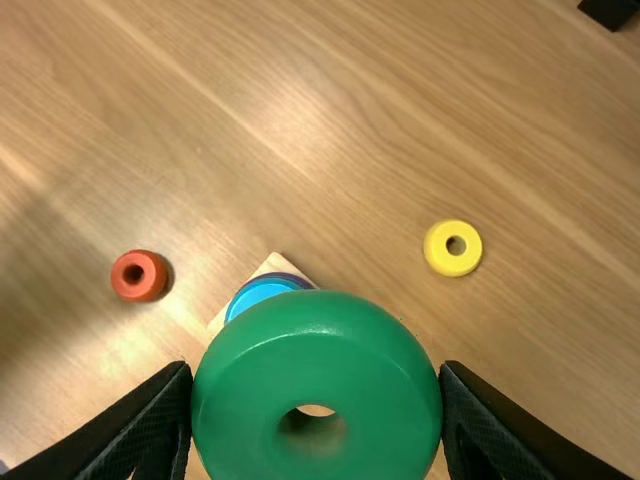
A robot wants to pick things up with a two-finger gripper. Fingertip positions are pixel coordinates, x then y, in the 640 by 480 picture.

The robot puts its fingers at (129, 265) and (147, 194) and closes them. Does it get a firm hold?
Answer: No

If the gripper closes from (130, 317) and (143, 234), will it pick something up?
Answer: Yes

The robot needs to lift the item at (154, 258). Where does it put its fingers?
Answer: [[136, 313], [150, 239]]

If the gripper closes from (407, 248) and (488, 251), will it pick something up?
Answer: Yes

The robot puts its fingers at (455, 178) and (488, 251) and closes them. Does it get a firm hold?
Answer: No

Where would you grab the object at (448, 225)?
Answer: [[433, 212], [463, 287]]

